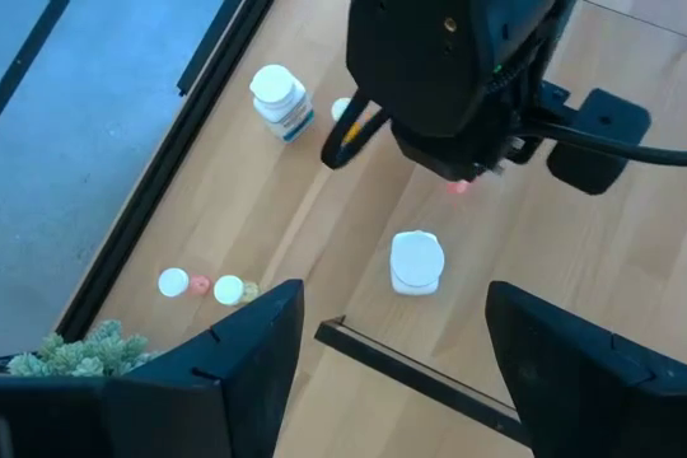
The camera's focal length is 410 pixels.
### Would a hand coming straight in from the left edge of the frame pass the plant's horizontal position before reaching the white medicine bottle at pixel (283, 103)'s?
yes

### Which side of the white cap at pixel (172, 281), right or left, should a spoon go if it must sit between the white cap at pixel (172, 281) and the white medicine bottle at pixel (283, 103) in the picture?
right

### A scanner reads this picture one horizontal line at a time, beginning with the top line. Which of the plant or the white medicine bottle at pixel (283, 103) does it reach first?
the white medicine bottle

### To close the horizontal gap between the plant and the gripper by moving only the gripper, should it be shifted left or right?
left

### Reading the image from its top edge downward, does the white medicine bottle at pixel (283, 103) come after the plant?
no

